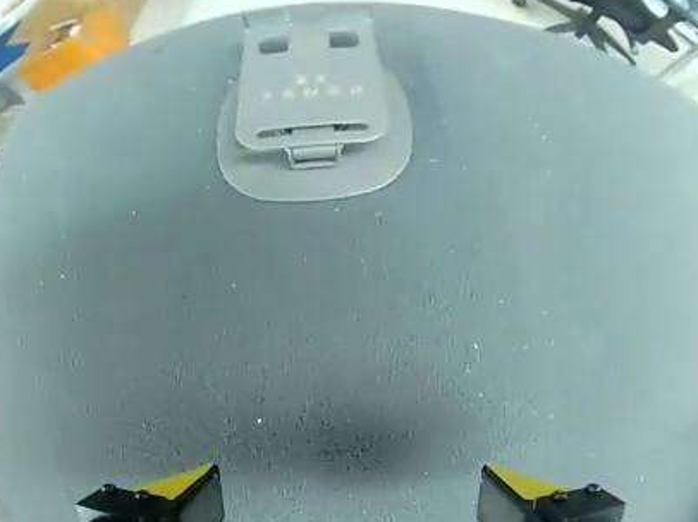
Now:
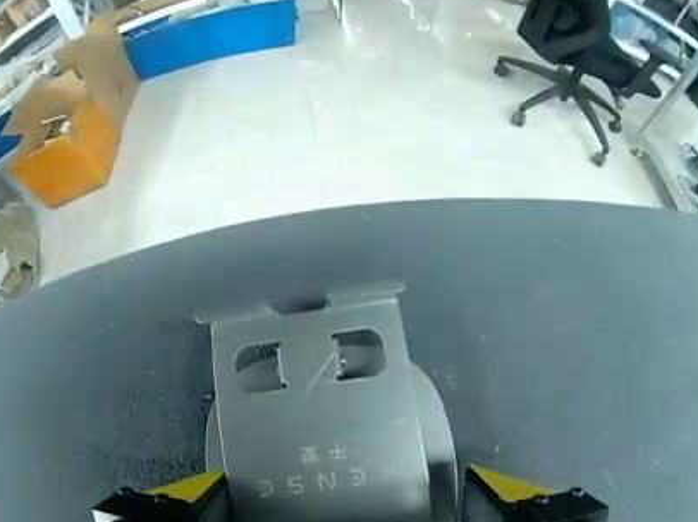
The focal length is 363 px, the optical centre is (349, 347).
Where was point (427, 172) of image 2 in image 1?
hidden
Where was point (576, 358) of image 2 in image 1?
[515, 95]
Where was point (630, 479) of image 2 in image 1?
[577, 195]
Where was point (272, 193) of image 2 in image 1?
hidden
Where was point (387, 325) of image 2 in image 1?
[363, 31]
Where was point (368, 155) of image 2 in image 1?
hidden
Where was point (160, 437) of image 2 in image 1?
[184, 113]
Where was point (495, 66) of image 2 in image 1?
out of view
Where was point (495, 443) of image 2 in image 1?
[446, 122]
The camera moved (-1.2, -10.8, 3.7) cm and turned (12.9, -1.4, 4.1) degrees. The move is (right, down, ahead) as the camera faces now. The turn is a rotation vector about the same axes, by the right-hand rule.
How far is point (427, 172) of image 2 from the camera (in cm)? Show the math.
In image 1: hidden, so can't triangulate
Estimated depth ≈ 102.9 cm
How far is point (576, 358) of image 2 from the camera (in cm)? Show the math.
In image 1: (515, 95)
Lens distortion: too large to triangulate
Estimated depth ≈ 12.9 cm
